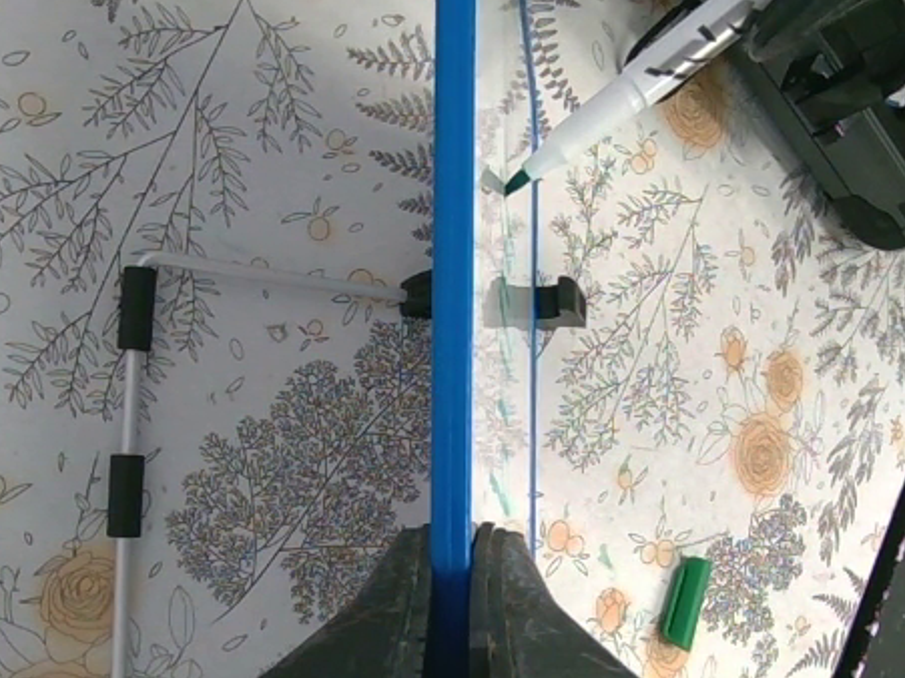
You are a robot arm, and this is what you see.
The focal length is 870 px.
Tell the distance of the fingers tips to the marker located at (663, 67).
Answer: The marker located at (663, 67) is 11.2 cm away.
